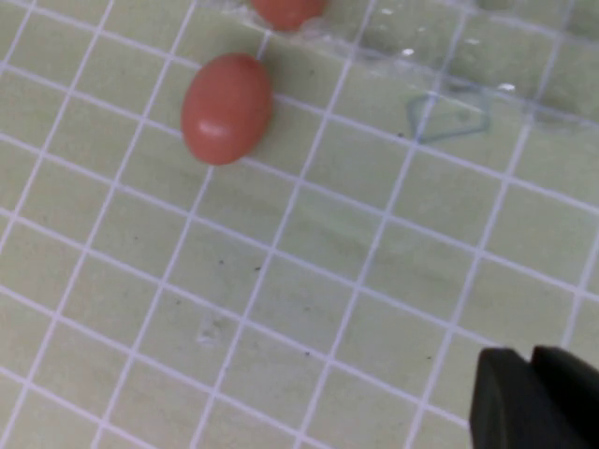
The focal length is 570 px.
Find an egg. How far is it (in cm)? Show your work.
Position in the image: (227, 103)
Opposite edges: (201, 160), (252, 58)
Size in pixels = √((252 - 201)² + (160 - 58)²) = 114 px
Physical size ≈ 5.7 cm
Distance = focal length × physical size / size in pixels = 570 × 5.7 / 114 = 28.5 cm
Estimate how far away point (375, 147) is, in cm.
29.9
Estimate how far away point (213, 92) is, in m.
0.27
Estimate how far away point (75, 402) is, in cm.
30.5
